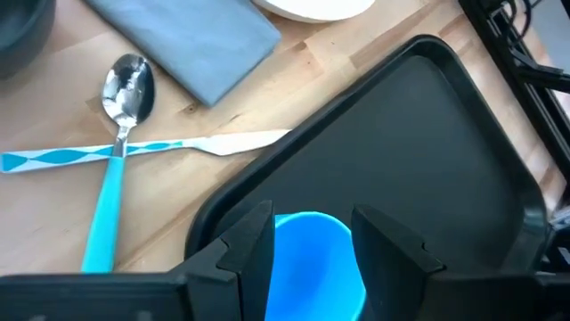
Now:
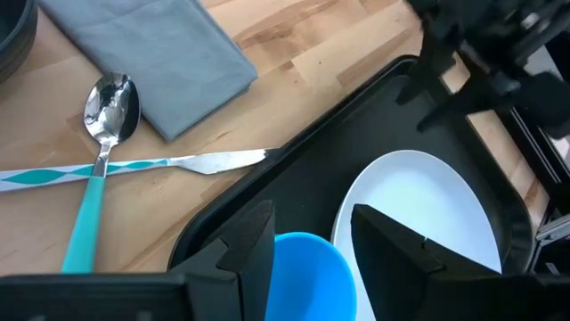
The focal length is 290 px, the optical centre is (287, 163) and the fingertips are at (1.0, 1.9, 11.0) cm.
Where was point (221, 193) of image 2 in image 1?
[234, 175]
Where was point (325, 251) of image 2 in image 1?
[336, 231]
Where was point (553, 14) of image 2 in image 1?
out of view
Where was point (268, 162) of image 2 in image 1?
[280, 145]
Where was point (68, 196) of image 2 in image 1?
[90, 175]
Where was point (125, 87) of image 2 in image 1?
[141, 69]
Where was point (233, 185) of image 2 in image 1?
[246, 167]
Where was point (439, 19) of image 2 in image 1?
out of view
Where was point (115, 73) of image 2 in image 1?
[132, 55]
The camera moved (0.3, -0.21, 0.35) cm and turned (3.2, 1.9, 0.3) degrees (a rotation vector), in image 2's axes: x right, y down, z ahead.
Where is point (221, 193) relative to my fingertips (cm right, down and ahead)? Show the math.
Same point in image 1: (234, 175)
Lens distortion: small
Without the rotation = (234, 175) rotated by (-3.2, -1.9, -0.3) degrees = (224, 192)
Shift in x = 224 - 221 = 3 px, too small to triangulate
Depth ≈ 25.2 cm
Right of the camera = (x - centre x) · depth / focal length = (221 - 287) · 25.2 / 290 = -5.7 cm
Down from the camera = (y - centre y) · depth / focal length = (193 - 163) · 25.2 / 290 = 2.6 cm
From the fingertips = (right, down, depth) - fingertips = (-5.7, 2.6, 25.2) - (1.0, 1.9, 11.0) = (-6.7, 0.7, 14.2) cm
Would the fingertips close on that exact spot? no
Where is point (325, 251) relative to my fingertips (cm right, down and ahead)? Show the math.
Same point in image 1: (336, 231)
Lens distortion: small
Without the rotation = (336, 231) rotated by (-3.2, -1.9, -0.3) degrees = (327, 248)
Shift in y = 248 - 251 = -3 px, too small to triangulate
Depth ≈ 19.8 cm
Right of the camera = (x - centre x) · depth / focal length = (325 - 287) · 19.8 / 290 = 2.6 cm
Down from the camera = (y - centre y) · depth / focal length = (251 - 163) · 19.8 / 290 = 6.0 cm
From the fingertips = (right, down, depth) - fingertips = (2.6, 6.0, 19.8) - (1.0, 1.9, 11.0) = (1.6, 4.1, 8.8) cm
Would the fingertips close on that exact spot? no
